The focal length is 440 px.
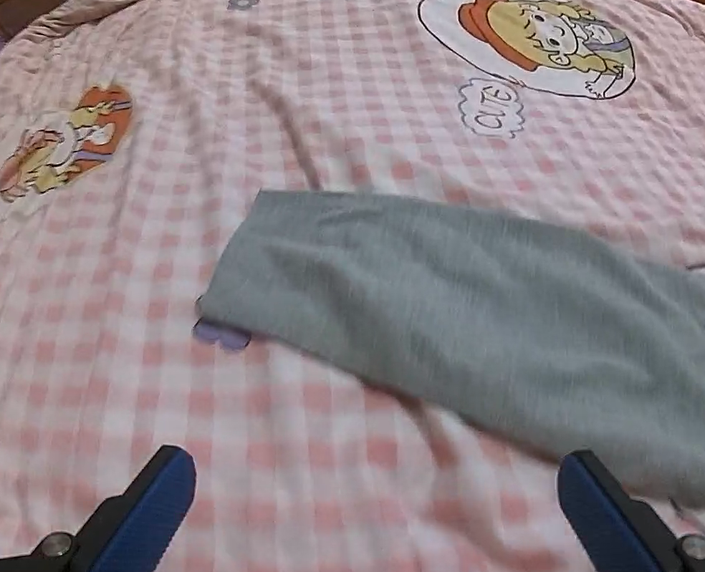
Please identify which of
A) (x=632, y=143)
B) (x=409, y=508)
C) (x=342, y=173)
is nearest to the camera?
(x=409, y=508)

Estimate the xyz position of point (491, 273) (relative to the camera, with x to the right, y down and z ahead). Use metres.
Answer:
(0.098, -0.010, 0.302)

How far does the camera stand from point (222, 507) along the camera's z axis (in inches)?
8.01

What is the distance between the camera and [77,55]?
23.61 inches

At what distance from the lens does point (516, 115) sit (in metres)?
0.448

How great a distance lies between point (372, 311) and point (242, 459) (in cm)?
11.7

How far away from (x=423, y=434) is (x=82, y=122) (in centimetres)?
55.3

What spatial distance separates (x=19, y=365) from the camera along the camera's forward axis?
26.7 cm

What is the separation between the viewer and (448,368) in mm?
239

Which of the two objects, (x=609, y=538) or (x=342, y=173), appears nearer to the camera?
(x=609, y=538)

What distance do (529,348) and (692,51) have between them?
0.758 meters

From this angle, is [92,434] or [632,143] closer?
[92,434]

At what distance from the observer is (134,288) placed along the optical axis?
30.6cm

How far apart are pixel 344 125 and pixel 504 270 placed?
0.734 feet

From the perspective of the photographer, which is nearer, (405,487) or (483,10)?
(405,487)

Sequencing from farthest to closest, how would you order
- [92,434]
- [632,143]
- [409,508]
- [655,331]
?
[632,143] → [655,331] → [92,434] → [409,508]

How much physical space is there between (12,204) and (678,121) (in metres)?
0.862

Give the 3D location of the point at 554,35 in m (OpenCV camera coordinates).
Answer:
(0.296, -0.388, 0.538)

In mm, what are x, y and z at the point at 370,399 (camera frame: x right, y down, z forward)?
(10, 65, 248)

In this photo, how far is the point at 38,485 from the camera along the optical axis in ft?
0.689

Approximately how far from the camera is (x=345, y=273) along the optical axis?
291mm

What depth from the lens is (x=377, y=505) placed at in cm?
20.6

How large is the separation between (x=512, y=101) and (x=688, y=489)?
449mm
